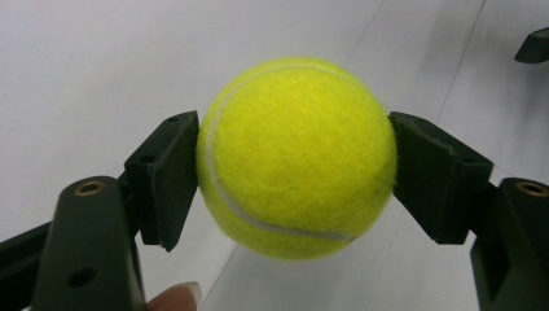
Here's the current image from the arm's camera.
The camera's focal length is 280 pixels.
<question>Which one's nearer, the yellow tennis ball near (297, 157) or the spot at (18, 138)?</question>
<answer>the yellow tennis ball near (297, 157)</answer>
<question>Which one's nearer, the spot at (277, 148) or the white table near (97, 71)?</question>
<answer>the spot at (277, 148)</answer>
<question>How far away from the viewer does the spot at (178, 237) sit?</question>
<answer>8.9cm</answer>
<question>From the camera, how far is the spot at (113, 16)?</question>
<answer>24.0cm</answer>
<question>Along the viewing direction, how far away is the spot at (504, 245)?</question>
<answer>6.7cm</answer>
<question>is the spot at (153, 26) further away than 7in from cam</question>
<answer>yep</answer>
